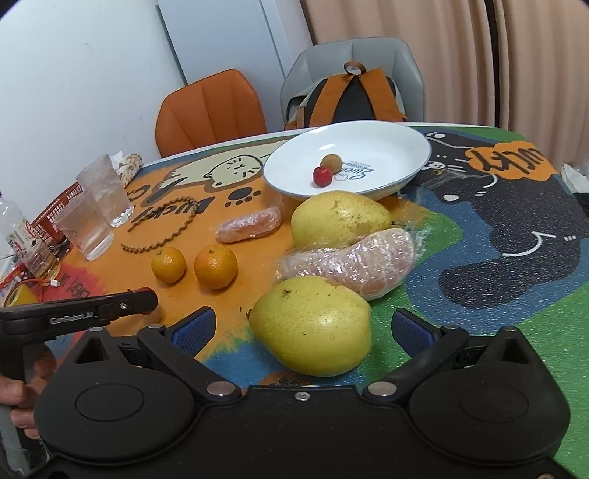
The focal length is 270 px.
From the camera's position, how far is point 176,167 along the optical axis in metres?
0.573

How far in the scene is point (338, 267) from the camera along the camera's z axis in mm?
194

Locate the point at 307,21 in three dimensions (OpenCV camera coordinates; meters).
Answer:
(0.024, -1.187, 1.119)

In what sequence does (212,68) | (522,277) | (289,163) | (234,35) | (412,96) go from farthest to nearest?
(212,68)
(234,35)
(412,96)
(289,163)
(522,277)

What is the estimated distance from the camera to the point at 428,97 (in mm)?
1233

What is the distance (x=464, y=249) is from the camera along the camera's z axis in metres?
0.214

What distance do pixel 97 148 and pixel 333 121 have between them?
82.4 centimetres

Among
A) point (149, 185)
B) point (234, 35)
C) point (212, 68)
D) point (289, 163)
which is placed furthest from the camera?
point (212, 68)

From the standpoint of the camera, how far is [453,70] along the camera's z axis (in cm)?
108.2

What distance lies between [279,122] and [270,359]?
3.582 feet

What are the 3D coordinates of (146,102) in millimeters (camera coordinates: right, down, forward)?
(-662, -594, 917)

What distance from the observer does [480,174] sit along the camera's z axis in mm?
285

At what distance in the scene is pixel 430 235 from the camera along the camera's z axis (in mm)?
237

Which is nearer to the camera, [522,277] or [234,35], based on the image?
[522,277]

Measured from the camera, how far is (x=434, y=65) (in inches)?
43.20

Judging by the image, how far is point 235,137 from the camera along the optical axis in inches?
42.42

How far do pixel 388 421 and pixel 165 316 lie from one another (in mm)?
254

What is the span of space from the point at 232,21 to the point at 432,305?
4.000 feet

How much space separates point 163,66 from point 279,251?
1234mm

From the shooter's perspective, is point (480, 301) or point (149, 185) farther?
point (149, 185)

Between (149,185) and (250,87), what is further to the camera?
(250,87)

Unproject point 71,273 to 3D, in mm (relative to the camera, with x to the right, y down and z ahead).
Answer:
(-420, 57, 365)

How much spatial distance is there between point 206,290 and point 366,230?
16.2cm
